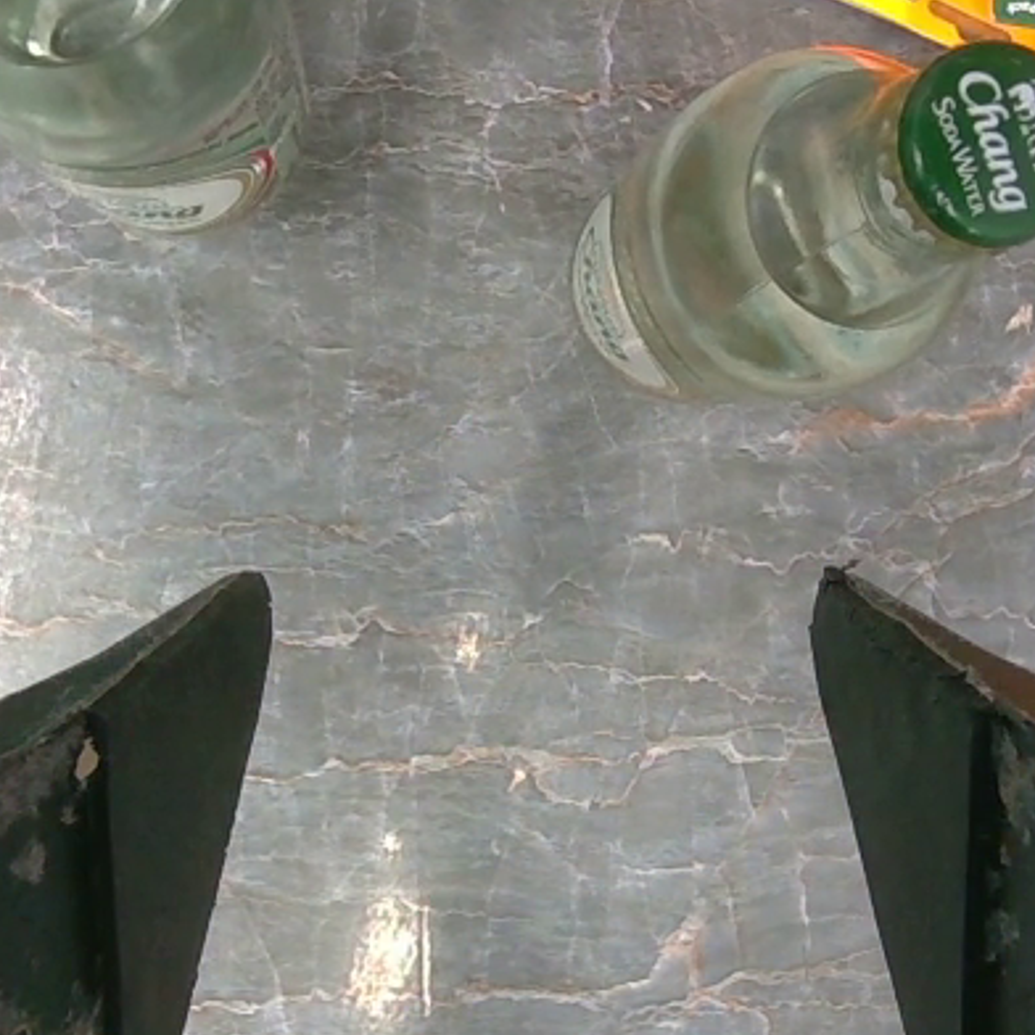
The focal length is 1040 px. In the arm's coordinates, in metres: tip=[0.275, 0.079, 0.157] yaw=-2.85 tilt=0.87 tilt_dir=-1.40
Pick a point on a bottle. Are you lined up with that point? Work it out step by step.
Bottle: pixel (782, 249)
Spot straight below the gripper: (465, 528)
Gap right in the image ≈ 0.041 m
Gap up in the image ≈ 0.053 m
Image right, in the arm's axes = (cos(yaw), sin(yaw)) = (cos(-2.85), sin(-2.85)) = (-0.958, -0.287)
Image up, in the arm's axes = (-sin(yaw), cos(yaw)) = (0.287, -0.958)
Move = gap right * image right + gap up * image up = 0.041 * (-0.958, -0.287) + 0.053 * (0.287, -0.958) = (-0.024, -0.063) m
New position = tip + move = (0.275, 0.079) + (-0.024, -0.063) = (0.251, 0.016) m
Length of the move = sqrt((-0.024)^2 + (-0.063)^2) = 0.067 m
Lined up (within 0.02 m)? 0.067 >= 0.02, so no
